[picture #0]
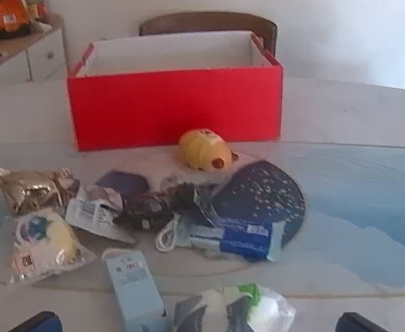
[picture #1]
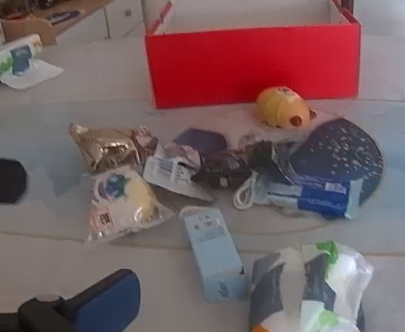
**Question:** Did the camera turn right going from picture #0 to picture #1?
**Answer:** no

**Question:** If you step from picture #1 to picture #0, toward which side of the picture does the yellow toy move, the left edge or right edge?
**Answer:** left edge

